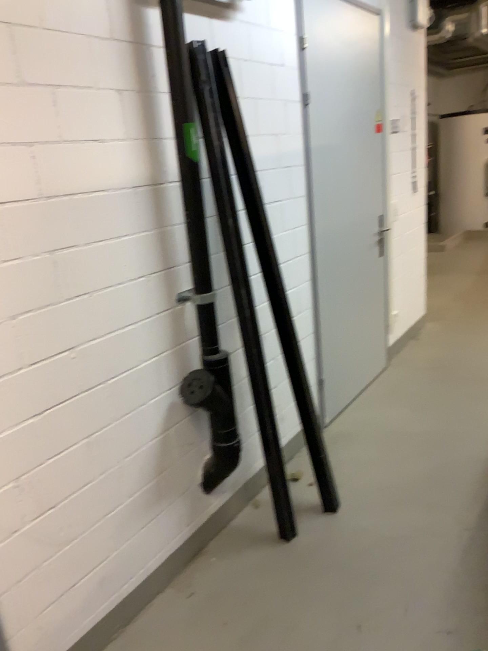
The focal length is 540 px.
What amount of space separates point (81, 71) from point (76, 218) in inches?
16.7

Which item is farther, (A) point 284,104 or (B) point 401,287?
(B) point 401,287

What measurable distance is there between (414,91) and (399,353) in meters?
1.94

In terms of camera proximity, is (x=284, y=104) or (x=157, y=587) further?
(x=284, y=104)

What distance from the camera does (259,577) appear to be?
2092mm

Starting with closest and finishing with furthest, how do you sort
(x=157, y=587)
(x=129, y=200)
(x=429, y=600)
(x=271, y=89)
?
1. (x=129, y=200)
2. (x=429, y=600)
3. (x=157, y=587)
4. (x=271, y=89)

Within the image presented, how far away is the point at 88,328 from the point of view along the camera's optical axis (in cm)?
169

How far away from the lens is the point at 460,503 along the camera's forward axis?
237 centimetres

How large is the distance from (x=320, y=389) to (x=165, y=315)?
136 cm

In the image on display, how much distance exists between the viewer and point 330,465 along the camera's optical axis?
2783 millimetres

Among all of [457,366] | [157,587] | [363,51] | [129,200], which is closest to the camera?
[129,200]

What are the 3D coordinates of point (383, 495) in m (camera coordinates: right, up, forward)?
(0.65, -0.81, 2.49)

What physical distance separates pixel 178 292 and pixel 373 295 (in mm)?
1962

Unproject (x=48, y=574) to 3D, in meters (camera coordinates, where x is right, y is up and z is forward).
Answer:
(-0.58, -0.77, 1.63)

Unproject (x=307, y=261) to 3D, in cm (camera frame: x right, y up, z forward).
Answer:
(34, 29, 282)

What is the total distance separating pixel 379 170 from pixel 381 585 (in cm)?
255

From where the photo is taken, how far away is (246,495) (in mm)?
2537

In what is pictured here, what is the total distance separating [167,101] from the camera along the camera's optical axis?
189 cm

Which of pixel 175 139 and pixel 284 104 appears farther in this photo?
pixel 284 104

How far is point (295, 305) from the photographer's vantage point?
2.78m

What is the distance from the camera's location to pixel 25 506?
1.55 metres

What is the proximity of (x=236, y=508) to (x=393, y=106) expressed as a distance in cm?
283

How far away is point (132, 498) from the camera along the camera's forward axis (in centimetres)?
190
